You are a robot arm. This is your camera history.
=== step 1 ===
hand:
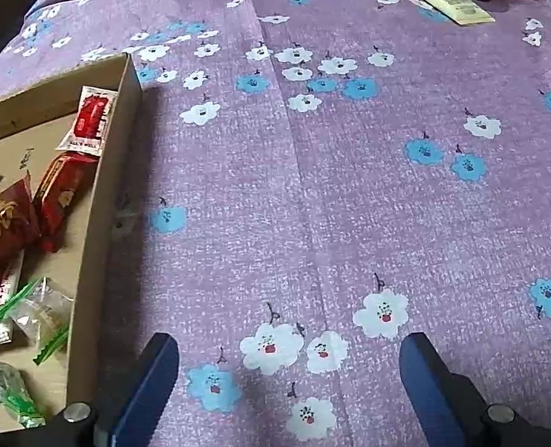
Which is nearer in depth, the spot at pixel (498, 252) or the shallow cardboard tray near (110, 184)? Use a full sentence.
Of the spot at pixel (498, 252) and the shallow cardboard tray near (110, 184), the lower depth value goes to the spot at pixel (498, 252).
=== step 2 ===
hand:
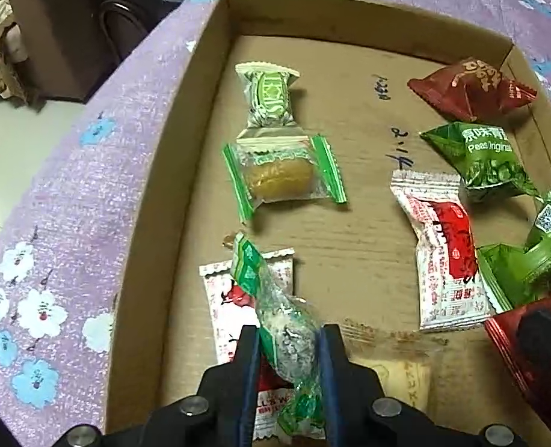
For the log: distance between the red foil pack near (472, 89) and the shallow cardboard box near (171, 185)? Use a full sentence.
The distance from the red foil pack near (472, 89) to the shallow cardboard box near (171, 185) is 16.7 centimetres.
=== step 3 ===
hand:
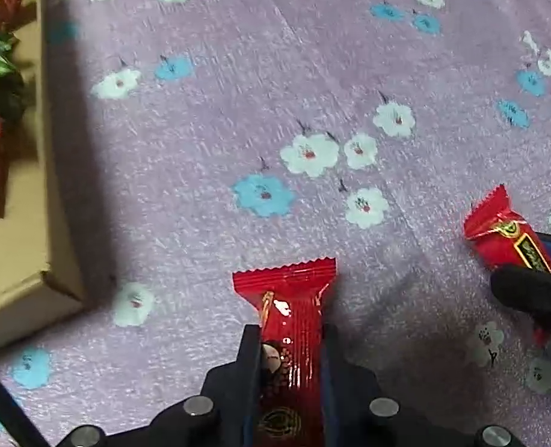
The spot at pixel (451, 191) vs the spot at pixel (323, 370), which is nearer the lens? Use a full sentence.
Measured from the camera, the closer of the spot at pixel (451, 191) and the spot at pixel (323, 370) is the spot at pixel (323, 370).
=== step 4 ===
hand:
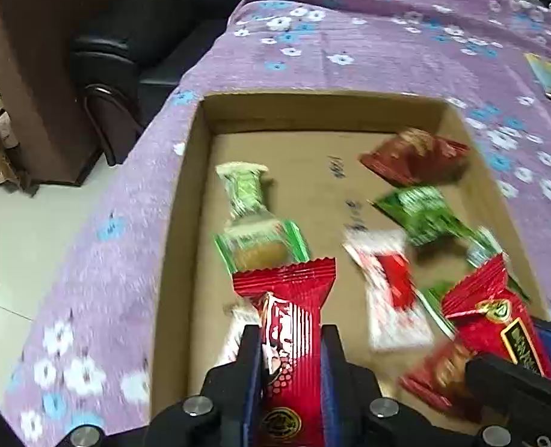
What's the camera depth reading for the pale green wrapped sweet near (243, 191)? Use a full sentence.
The distance between the lens and the pale green wrapped sweet near (243, 191) is 23.0 centimetres.
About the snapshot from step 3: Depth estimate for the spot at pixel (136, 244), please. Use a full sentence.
The spot at pixel (136, 244) sits 14.2 centimetres from the camera.
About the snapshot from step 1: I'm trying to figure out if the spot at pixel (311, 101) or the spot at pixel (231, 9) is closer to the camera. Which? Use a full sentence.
Of the two, the spot at pixel (311, 101) and the spot at pixel (231, 9), the one nearest the camera is the spot at pixel (311, 101).
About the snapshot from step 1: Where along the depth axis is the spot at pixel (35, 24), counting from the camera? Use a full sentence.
From the look of it, the spot at pixel (35, 24) is 37.4 centimetres from the camera.
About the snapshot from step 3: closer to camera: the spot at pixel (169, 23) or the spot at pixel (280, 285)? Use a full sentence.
Of the two, the spot at pixel (169, 23) and the spot at pixel (280, 285), the one nearest the camera is the spot at pixel (280, 285).
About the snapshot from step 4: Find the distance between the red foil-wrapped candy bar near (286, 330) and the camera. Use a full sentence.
The camera is separated from the red foil-wrapped candy bar near (286, 330) by 11.1 centimetres.
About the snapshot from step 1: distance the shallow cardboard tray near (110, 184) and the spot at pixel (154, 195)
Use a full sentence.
The shallow cardboard tray near (110, 184) and the spot at pixel (154, 195) are 2.7 centimetres apart.
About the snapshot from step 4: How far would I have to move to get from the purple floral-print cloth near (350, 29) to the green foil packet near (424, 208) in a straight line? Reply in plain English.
Straight-line distance, the purple floral-print cloth near (350, 29) to the green foil packet near (424, 208): 27.8 centimetres.
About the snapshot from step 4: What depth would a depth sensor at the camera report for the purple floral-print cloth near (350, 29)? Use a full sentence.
From where the picture was taken, the purple floral-print cloth near (350, 29) is about 38.2 centimetres away.
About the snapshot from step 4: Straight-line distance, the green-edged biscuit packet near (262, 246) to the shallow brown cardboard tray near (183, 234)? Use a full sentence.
The vector from the green-edged biscuit packet near (262, 246) to the shallow brown cardboard tray near (183, 234) has a length of 4.8 centimetres.
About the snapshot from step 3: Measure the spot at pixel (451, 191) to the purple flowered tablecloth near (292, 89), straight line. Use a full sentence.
The spot at pixel (451, 191) and the purple flowered tablecloth near (292, 89) sit about 9.3 centimetres from each other.
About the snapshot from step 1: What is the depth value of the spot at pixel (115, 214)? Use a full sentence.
The depth at the spot at pixel (115, 214) is 19.7 centimetres.
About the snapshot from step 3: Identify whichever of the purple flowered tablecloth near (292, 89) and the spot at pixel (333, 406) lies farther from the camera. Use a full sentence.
Of the purple flowered tablecloth near (292, 89) and the spot at pixel (333, 406), the one sitting further away is the purple flowered tablecloth near (292, 89).
